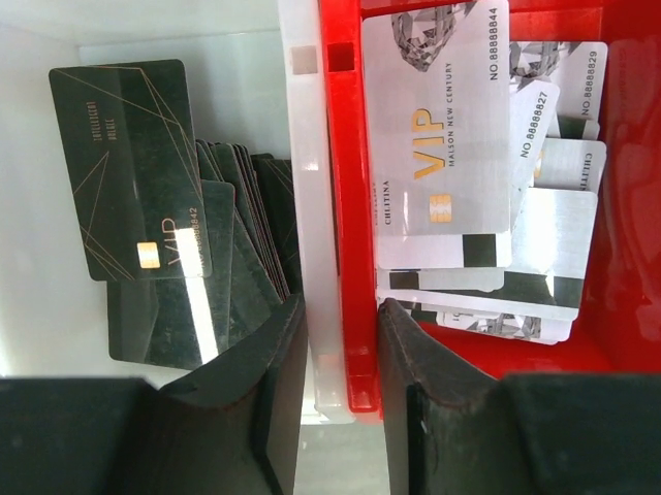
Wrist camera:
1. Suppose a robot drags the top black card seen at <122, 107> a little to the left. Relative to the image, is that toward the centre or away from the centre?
Away from the centre
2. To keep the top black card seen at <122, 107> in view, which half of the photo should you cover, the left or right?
Right
